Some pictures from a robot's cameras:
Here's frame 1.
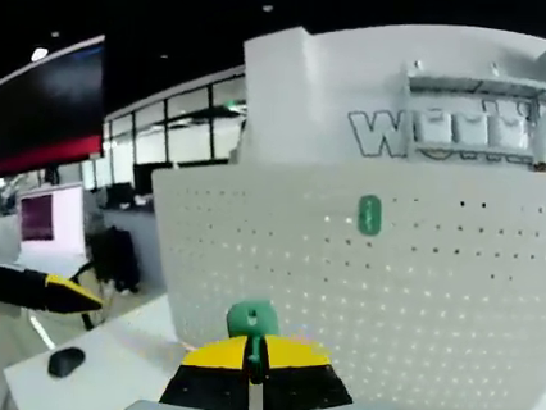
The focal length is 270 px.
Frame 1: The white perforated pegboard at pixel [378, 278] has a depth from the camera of 29 cm.
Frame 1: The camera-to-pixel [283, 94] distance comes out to 262 cm.
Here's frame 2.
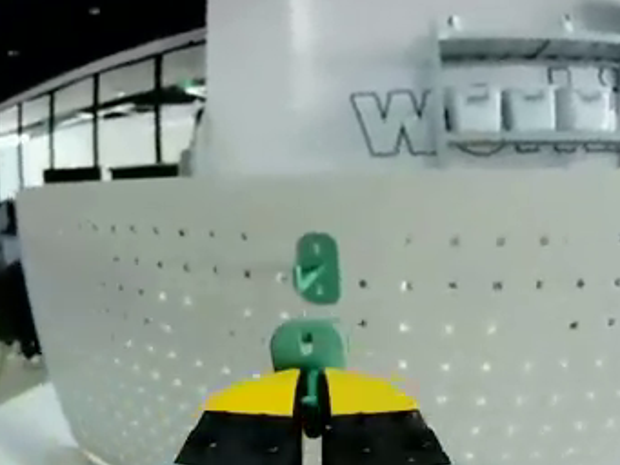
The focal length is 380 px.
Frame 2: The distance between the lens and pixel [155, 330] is 29 cm.
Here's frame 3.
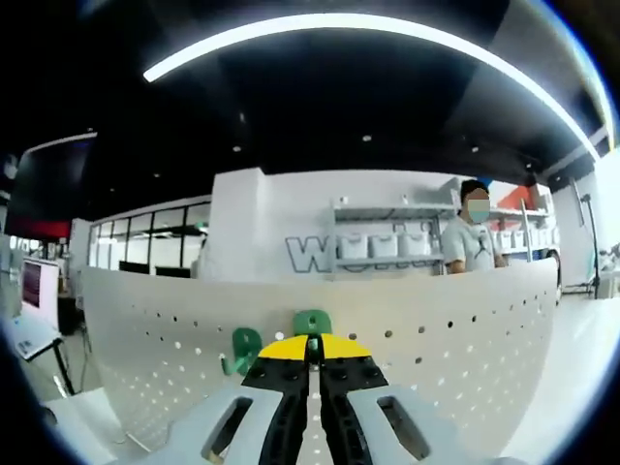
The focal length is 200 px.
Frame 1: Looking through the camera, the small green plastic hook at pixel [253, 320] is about 12 cm away.
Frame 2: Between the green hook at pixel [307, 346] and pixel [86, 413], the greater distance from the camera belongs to pixel [86, 413].
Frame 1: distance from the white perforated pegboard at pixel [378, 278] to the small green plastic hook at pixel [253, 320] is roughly 22 cm
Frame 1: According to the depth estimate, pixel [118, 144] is 500 cm from the camera.
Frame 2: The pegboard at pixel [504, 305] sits 20 cm from the camera.
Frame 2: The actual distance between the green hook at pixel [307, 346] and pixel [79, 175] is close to 311 cm.
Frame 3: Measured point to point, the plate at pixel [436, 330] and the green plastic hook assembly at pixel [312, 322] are 9 cm apart.
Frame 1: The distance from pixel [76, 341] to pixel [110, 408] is 25 cm.
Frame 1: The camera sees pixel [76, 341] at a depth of 46 cm.
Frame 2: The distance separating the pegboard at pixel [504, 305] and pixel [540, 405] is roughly 8 cm.
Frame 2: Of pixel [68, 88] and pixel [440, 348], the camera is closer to pixel [440, 348].
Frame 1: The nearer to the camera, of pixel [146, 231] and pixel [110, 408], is pixel [110, 408].
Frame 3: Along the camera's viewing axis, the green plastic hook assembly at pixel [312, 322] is 13 cm out.
